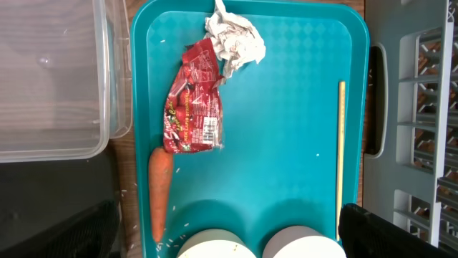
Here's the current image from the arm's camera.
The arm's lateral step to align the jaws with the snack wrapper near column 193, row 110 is 4.3 centimetres left.
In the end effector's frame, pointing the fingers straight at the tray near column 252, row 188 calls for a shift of 3.2 centimetres right and 14.6 centimetres down.
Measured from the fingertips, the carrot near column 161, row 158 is 19.9 centimetres away.
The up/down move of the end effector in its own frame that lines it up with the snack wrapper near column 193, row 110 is 3.0 centimetres down.
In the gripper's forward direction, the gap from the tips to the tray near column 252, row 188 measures 18.7 centimetres.
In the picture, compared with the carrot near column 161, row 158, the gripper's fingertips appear lower.
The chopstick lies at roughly 33.3 centimetres from the camera.
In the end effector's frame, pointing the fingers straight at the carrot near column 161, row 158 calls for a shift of 8.1 centimetres left and 8.1 centimetres down.
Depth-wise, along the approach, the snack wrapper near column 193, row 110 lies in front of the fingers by 19.1 centimetres.
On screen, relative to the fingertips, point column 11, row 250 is lower.
